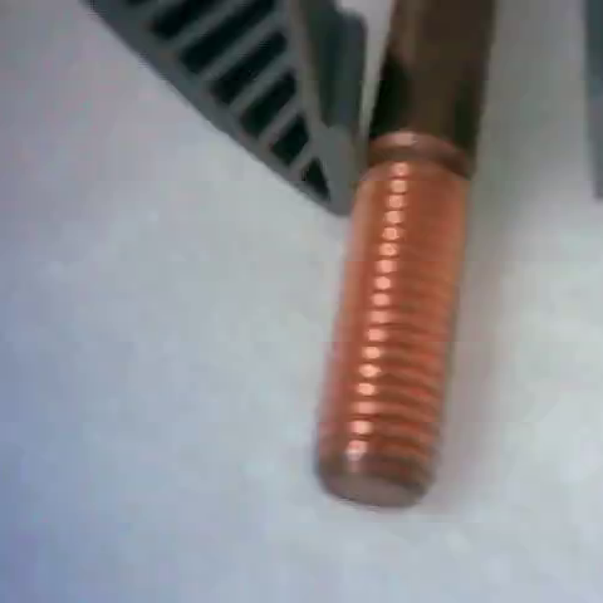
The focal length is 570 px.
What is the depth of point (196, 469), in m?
0.142
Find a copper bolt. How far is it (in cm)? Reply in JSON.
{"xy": [381, 417], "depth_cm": 9.4}
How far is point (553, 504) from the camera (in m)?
0.156
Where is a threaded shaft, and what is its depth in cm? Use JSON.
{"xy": [387, 377], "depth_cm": 9.6}
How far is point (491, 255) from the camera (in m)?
0.123
